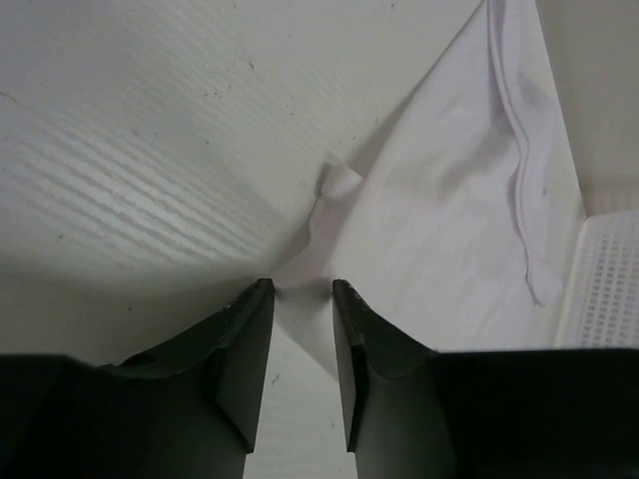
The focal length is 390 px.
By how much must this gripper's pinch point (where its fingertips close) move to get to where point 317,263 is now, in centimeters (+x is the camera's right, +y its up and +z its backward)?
(0.7, 0.8, -2.6)

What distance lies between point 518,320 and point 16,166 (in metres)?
0.448

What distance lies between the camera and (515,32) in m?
0.313

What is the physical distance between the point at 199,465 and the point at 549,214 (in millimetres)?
499

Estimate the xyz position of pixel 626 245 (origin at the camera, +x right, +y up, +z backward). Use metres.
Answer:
(0.453, -0.001, -0.555)

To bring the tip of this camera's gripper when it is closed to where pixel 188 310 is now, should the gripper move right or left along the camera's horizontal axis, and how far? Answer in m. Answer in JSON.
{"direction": "left", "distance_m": 0.037}

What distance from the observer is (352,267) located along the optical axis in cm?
19.4

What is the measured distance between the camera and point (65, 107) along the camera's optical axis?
100mm

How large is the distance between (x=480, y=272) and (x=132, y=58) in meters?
0.293

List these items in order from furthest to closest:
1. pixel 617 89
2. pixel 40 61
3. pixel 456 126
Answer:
1. pixel 617 89
2. pixel 456 126
3. pixel 40 61

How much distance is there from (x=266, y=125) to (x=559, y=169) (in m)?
0.458

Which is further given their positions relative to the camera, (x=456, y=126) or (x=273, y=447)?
(x=456, y=126)

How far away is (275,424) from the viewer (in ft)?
0.551

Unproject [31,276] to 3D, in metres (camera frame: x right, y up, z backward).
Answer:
(-0.072, -0.008, -0.099)

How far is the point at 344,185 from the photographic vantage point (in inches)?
7.18

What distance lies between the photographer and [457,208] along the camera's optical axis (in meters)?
0.273

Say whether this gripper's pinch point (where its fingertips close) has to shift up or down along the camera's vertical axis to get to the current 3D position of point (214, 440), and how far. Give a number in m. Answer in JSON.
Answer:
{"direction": "down", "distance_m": 0.021}

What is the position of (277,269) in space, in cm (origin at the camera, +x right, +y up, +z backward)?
(-1.4, -1.0, -15.9)

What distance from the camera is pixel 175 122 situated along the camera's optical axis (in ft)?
0.397

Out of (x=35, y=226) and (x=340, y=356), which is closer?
(x=35, y=226)

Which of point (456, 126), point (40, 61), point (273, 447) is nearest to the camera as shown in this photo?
point (40, 61)

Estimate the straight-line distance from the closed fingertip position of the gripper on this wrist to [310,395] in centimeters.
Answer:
6.4

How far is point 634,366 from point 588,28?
46.8 centimetres

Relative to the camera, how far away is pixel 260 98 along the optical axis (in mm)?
143

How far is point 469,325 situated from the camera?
0.316 metres

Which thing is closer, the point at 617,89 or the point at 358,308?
the point at 358,308

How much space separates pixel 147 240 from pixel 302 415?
0.111 meters
